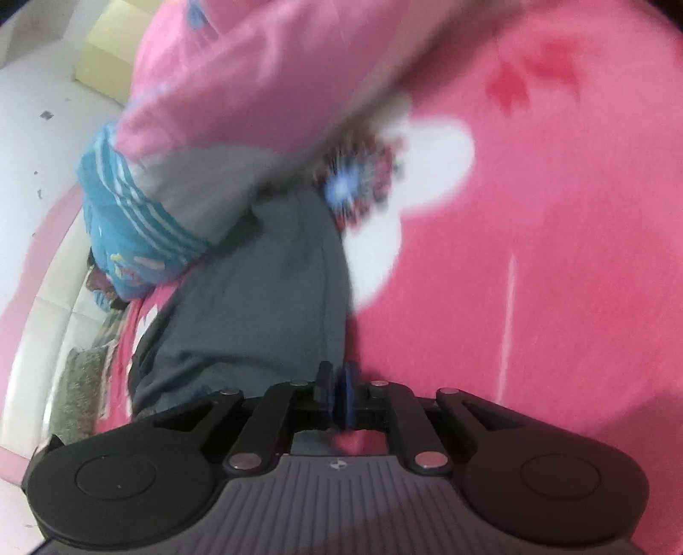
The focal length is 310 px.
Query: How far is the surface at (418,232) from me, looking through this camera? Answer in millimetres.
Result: 187 mm
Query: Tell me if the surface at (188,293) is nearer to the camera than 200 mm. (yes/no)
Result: no
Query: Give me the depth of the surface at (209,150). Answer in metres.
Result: 0.252 m
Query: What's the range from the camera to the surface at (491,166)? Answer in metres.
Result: 0.164 m
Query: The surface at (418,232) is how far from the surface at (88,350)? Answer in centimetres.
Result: 109.5 cm
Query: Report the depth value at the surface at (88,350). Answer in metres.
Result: 0.806 m
